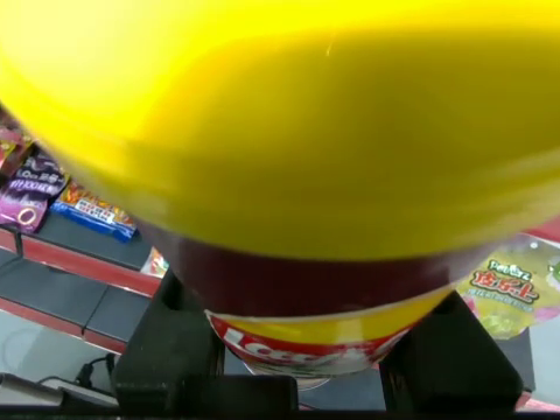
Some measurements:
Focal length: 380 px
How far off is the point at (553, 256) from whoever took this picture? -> 50.5 cm
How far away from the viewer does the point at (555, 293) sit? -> 51.0 cm
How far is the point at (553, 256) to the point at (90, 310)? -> 98.5 cm
